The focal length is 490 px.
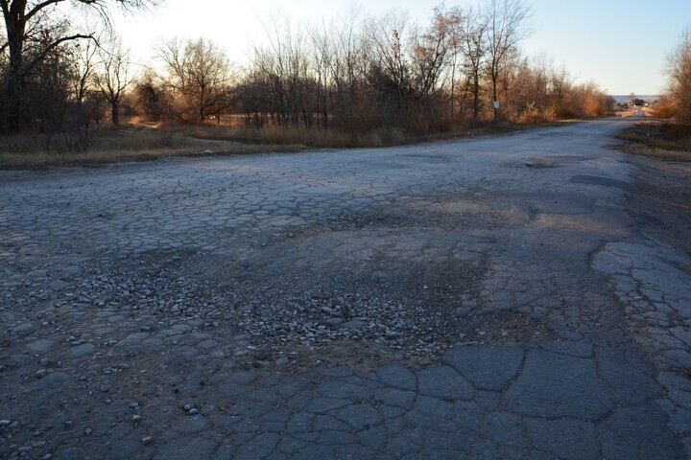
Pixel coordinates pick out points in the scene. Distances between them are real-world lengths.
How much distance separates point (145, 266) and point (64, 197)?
12.3 feet

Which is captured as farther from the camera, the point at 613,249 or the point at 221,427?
the point at 613,249

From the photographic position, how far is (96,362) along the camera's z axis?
9.45 ft

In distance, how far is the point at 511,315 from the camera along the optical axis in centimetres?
362

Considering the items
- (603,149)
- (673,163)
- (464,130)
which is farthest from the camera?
(464,130)

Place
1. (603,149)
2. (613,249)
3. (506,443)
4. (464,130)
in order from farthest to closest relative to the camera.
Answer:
(464,130) > (603,149) > (613,249) > (506,443)

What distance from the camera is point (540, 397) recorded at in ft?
8.61

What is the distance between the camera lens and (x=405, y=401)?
2580mm

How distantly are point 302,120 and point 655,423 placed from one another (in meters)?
22.4

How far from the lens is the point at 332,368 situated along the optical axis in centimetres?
290

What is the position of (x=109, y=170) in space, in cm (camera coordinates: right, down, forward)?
(-492, -125, 1029)

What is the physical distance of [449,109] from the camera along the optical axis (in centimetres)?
2544

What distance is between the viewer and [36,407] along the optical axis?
245 cm

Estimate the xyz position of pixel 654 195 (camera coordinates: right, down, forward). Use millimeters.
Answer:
(5318, -587, 8500)

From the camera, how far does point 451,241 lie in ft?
17.1

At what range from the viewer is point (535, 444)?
7.41 ft

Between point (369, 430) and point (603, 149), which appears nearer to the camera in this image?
point (369, 430)

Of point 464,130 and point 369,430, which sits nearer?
point 369,430

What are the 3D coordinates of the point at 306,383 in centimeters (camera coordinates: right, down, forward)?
(-22, 85, 273)

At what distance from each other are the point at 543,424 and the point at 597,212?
16.5 ft

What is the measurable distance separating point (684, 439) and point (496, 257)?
2556 mm

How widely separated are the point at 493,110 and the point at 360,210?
102 feet

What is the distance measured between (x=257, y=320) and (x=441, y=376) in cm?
138
